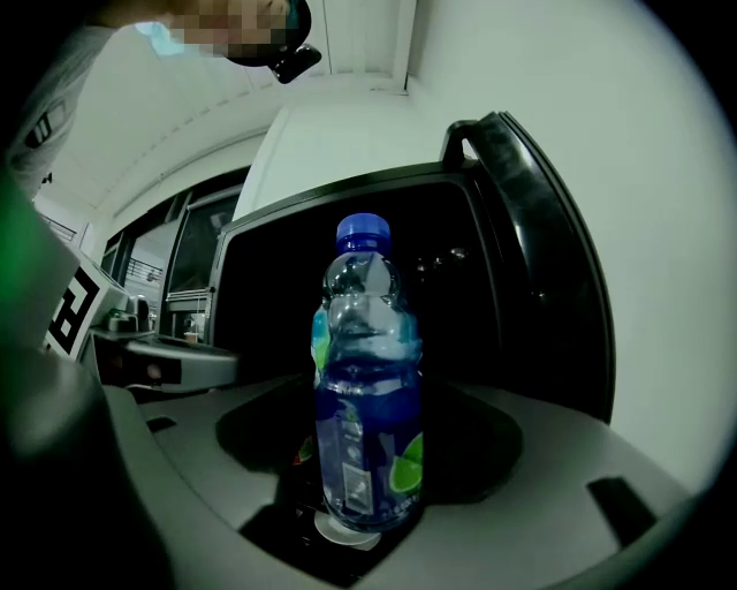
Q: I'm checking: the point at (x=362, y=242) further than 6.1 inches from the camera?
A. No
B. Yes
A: A
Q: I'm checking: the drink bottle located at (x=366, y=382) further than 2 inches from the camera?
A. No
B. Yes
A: B
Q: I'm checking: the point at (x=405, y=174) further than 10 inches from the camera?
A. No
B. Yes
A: A
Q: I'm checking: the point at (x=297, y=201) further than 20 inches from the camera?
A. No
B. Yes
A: A
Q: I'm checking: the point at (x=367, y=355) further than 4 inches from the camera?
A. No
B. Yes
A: A
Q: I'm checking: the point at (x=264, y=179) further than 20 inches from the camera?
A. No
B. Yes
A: B
